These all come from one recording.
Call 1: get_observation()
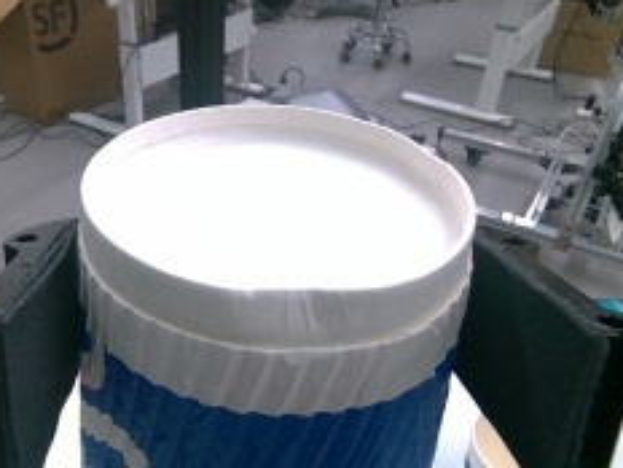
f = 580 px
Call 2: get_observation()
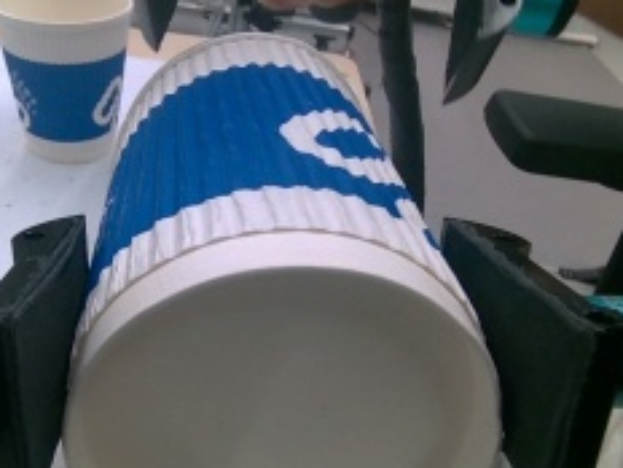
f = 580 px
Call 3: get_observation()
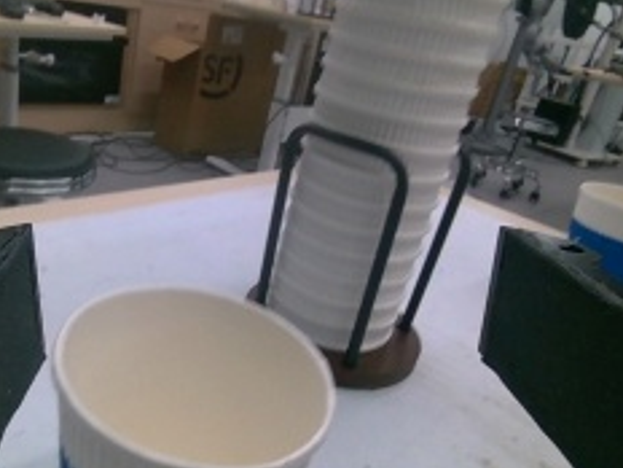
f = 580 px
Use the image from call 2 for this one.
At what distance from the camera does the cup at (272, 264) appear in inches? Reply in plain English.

It's about 2.4 inches away.

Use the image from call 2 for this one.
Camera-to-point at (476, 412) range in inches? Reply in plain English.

The point at (476, 412) sits about 2.8 inches away.

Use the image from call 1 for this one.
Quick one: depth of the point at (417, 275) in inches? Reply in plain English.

Estimated at 3.0 inches.

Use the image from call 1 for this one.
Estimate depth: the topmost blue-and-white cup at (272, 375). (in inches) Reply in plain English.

I'd say 2.7 inches.

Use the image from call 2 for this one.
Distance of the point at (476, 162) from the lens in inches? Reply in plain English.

72.9 inches.

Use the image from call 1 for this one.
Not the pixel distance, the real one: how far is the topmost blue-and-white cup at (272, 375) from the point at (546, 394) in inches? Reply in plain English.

Roughly 1.5 inches in a straight line.

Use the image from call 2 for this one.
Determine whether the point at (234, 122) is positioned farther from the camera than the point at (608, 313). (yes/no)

yes

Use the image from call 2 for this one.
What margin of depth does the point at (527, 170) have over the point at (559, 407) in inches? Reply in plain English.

Roughly 12.5 inches.

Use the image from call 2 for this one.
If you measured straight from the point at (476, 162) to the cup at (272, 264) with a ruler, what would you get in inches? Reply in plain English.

Just about 73.5 inches.

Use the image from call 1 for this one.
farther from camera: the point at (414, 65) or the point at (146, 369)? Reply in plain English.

The point at (414, 65), I'd say.

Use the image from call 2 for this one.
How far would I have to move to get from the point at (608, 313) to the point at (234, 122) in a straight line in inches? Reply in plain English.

~2.2 inches

